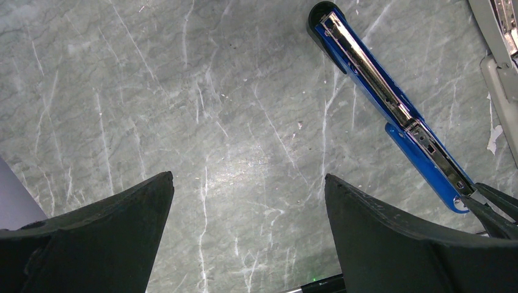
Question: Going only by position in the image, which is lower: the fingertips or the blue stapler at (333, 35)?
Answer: the fingertips

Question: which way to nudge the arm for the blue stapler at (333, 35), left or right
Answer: right

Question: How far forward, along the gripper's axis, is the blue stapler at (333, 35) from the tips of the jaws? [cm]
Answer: 13.5

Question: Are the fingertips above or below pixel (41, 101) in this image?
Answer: below

